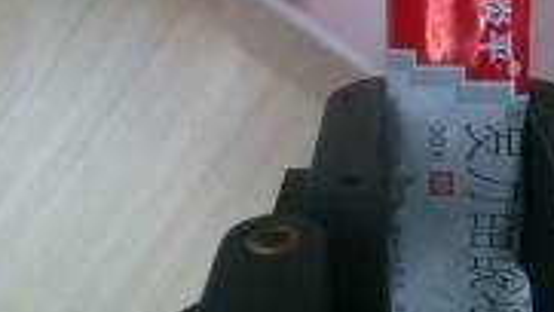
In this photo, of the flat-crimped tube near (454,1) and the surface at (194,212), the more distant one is the surface at (194,212).
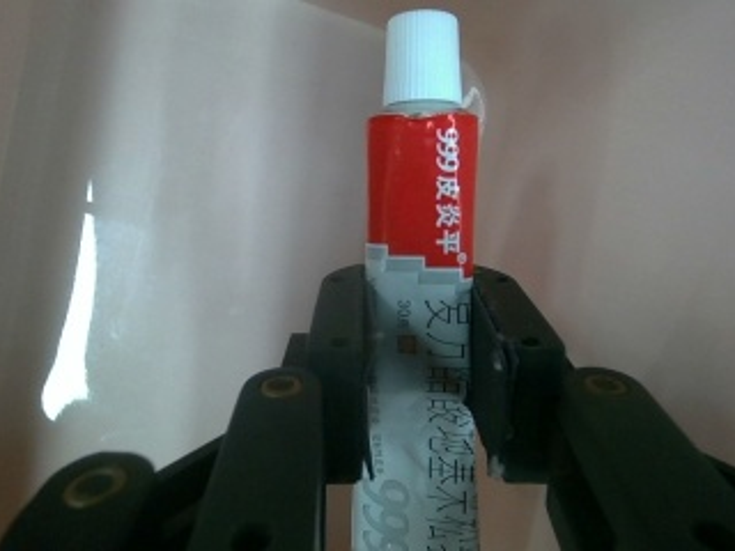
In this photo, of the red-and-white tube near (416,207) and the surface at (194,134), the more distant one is the surface at (194,134).
